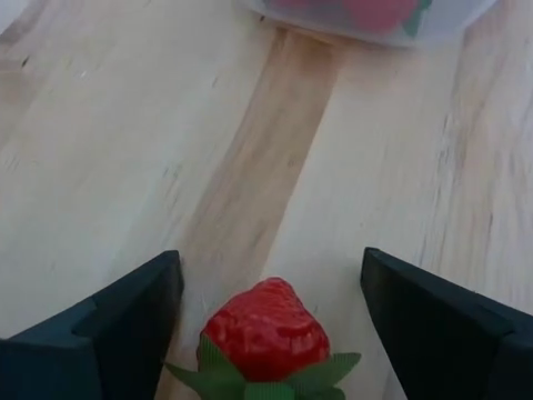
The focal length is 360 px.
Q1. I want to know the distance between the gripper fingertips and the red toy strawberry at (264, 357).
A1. 40 mm.

